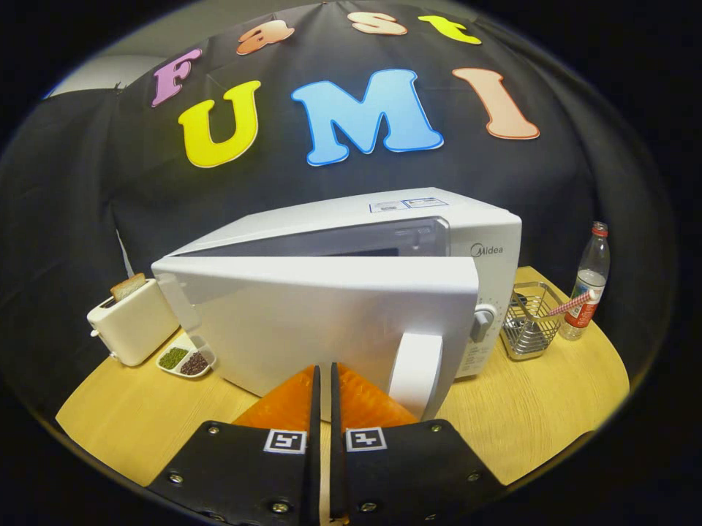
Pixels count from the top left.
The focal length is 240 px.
can see the door handle ... yes
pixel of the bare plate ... not visible
